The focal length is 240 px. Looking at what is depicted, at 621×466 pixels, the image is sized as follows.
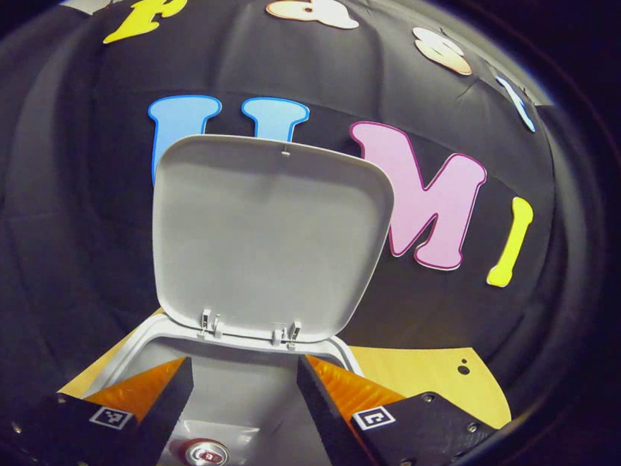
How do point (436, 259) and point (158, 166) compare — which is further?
point (436, 259)

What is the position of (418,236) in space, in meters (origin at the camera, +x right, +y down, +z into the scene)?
(0.248, 0.005, 0.505)

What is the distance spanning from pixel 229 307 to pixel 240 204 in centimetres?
11.2

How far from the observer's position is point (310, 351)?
0.719ft

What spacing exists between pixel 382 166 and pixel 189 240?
41.6cm

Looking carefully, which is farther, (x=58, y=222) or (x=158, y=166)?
(x=58, y=222)

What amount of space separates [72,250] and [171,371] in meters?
0.664

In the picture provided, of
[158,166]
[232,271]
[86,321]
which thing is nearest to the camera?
[158,166]

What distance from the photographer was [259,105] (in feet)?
1.350

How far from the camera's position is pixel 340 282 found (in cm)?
21.6

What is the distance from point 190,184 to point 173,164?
0.070 feet

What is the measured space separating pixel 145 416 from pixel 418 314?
667 millimetres

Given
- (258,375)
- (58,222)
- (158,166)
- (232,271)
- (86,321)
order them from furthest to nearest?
(86,321)
(58,222)
(258,375)
(232,271)
(158,166)

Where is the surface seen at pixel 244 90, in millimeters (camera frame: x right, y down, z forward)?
(-110, -337, 402)

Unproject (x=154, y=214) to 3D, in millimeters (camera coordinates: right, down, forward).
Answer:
(-119, -18, 158)

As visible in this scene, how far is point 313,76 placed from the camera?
41.5 centimetres

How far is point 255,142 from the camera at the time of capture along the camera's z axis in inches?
6.18

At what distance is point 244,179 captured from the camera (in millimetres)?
168

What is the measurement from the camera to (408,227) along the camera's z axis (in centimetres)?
49.8

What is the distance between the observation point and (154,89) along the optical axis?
0.363 metres

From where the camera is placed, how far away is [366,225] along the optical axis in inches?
7.91

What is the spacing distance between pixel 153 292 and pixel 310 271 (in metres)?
0.552

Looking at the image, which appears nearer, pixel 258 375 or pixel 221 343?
pixel 221 343
